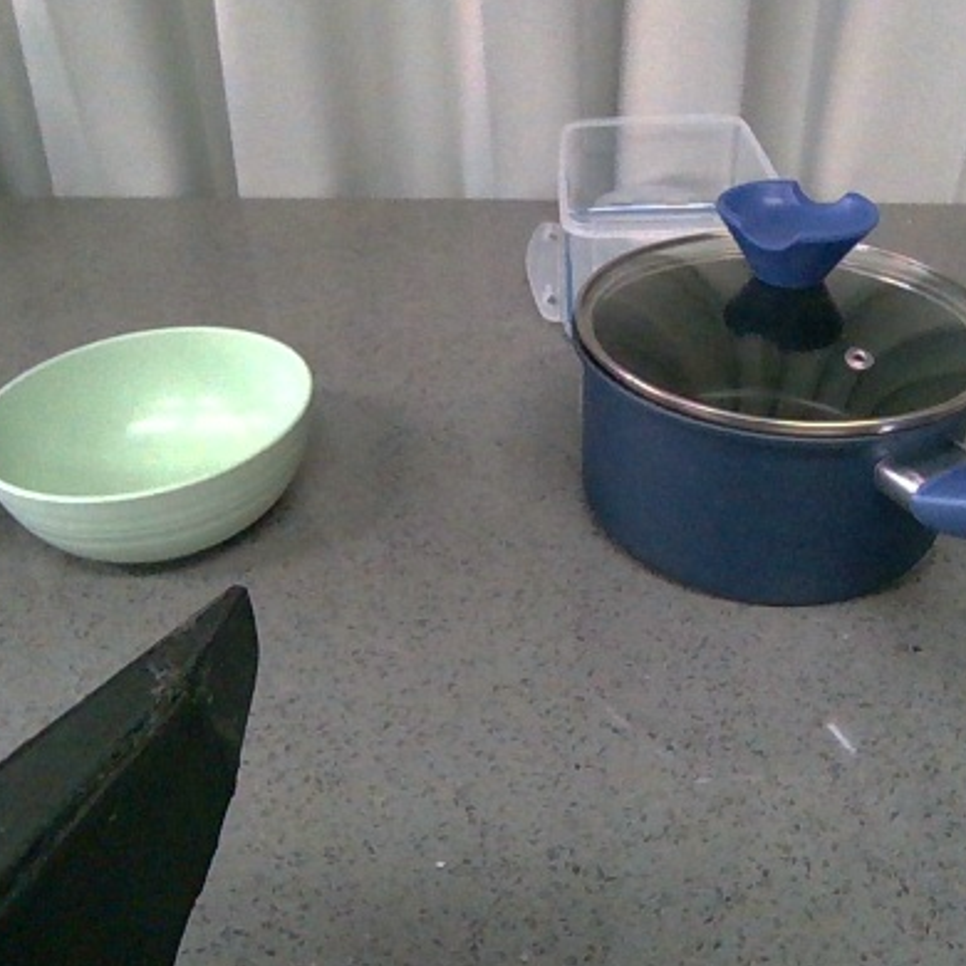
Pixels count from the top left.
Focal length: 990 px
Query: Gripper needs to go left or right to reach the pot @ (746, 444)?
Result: Right
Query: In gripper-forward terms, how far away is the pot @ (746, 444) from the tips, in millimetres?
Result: 205 millimetres
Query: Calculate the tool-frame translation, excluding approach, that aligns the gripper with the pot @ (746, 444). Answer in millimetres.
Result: Right 53 millimetres, then down 112 millimetres
